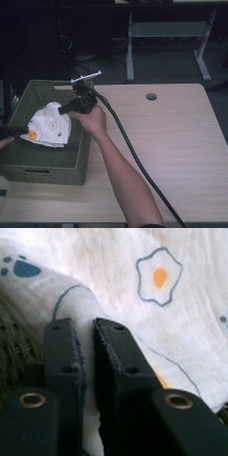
Judging from the image, how far is point (211,385) from point (129,425) (cm)? Answer: 10.6
Judging from the image, how far is point (154,303) from point (104,264) (cm)? Answer: 3.2
Judging from the image, how far is point (124,377) from point (79,348) (cm)? Answer: 2.5
Is point (171,362) in excess of 30 centimetres from the lens? Answer: Nope.
How far from the camera would you say point (79,348) is (cm)? Answer: 10.0
How far is point (104,264) from me, looking through this camera (cm)? Answer: 16.7
Compute the depth of point (129,425) in camera coordinates. In cm, please. Answer: 8.0
